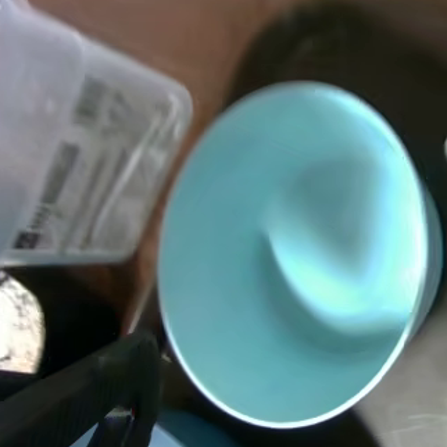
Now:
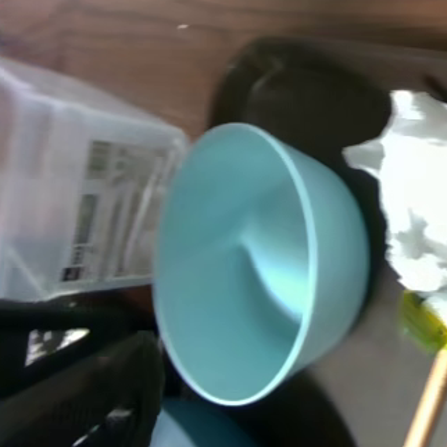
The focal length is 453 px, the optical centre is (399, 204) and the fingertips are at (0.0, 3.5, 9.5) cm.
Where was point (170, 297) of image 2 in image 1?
[173, 286]
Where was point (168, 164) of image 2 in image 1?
[167, 122]
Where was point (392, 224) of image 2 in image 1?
out of view
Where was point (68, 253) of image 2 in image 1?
[30, 213]
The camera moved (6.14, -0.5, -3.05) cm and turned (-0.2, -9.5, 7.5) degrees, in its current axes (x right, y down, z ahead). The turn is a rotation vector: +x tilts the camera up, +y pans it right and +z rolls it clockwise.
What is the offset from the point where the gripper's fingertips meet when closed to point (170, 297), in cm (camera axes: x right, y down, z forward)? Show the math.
Same point in image 1: (173, 286)
Lens distortion: small
Corrected for the turn = (173, 286) rotated by (0.2, 9.5, -7.5) degrees = (272, 302)
Disparity in x = 272 - 170 = 102 px
Pixels from centre = 272 - 399 = -127 px
Depth = (focal length * move right - pixels from centre * move ahead) / disparity = (453 * 6.14 - (-127) * (-3.05)) / 102 = (2781.42 - 387.35) / 102 = 2394.07 / 102 = 23.5 cm
Right of the camera ~ -12.1 cm
Down from the camera ~ 4.9 cm
Offset = (right, down, depth) - fingertips = (-12.1, 4.9, 23.5) - (0.0, 3.5, 9.5) = (-12.1, 1.4, 14.0) cm
Would closing now pinch that exact spot? no
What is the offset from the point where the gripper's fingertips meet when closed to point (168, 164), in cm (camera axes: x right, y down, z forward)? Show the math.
Same point in image 1: (167, 122)
Lens distortion: small
Corrected for the turn = (167, 122) rotated by (0.2, 9.5, -7.5) degrees = (247, 150)
Disparity in x = 247 - 168 = 79 px
Pixels from centre = 247 - 399 = -152 px
Depth = (focal length * move right - pixels from centre * move ahead) / disparity = (453 * 6.14 - (-152) * (-3.05)) / 79 = (2781.42 - 463.6) / 79 = 2317.82 / 79 = 29.3 cm
Right of the camera = (x - centre x) * depth / focal length = (168 - 399) * 29.3 / 453 = -14.9 cm
Down from the camera = (y - centre y) * depth / focal length = (164 - 204) * 29.3 / 453 = -2.6 cm
Offset = (right, down, depth) - fingertips = (-14.9, -2.6, 29.3) - (0.0, 3.5, 9.5) = (-14.9, -6.1, 19.8) cm
Would closing now pinch that exact spot? no
